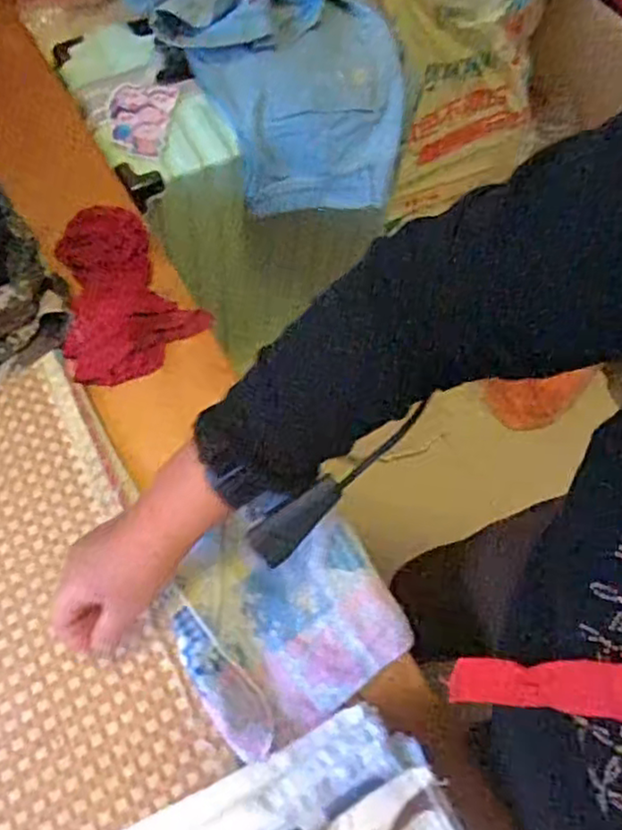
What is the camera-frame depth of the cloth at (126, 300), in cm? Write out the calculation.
Opposite edges: (66, 225), (163, 365)
Physical size parallel to the image plane ≈ 16.9 cm
Size in pixels = √((163 − 66)² + (365 − 225)²) = 170 px
Focal length ≈ 680 px
Depth = focal length × physical size / size in pixels = 680 × 16.9 / 170 = 67.6 cm
